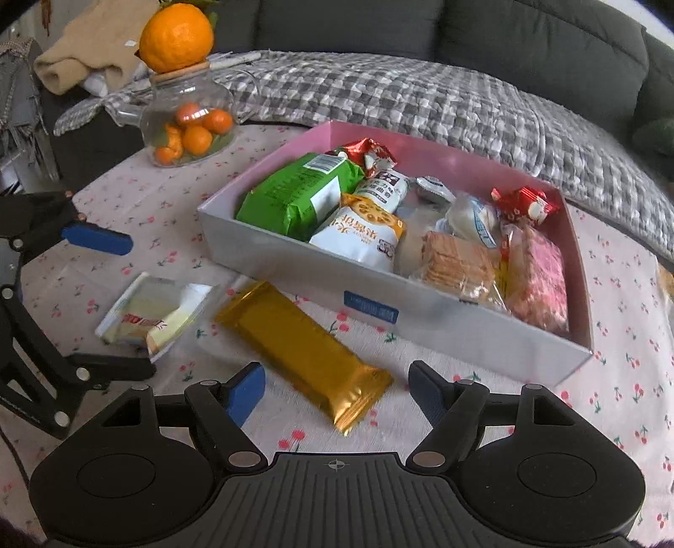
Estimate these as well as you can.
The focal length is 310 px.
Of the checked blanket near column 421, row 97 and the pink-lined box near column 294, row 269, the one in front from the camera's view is the pink-lined box.
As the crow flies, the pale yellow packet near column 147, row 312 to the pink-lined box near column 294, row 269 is 10.2 centimeters.
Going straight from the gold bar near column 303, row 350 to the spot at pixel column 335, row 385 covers 2.6 centimeters.
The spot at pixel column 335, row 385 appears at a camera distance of 14.8 centimeters.
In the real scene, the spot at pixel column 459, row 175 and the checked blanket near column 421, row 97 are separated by 13.8 centimeters, point to point.
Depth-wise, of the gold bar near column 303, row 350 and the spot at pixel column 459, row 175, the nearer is the gold bar near column 303, row 350.
